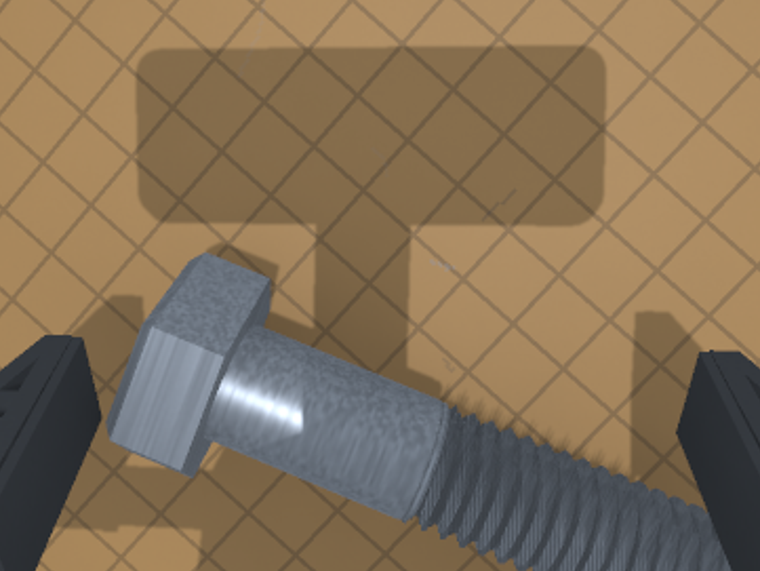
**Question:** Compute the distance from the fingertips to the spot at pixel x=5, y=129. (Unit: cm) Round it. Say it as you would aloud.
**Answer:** Nine centimetres.

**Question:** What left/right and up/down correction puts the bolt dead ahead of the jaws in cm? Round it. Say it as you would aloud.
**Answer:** Zero centimetres right, then one centimetre down.

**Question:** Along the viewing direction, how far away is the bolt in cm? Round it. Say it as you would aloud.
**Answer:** Eleven centimetres.

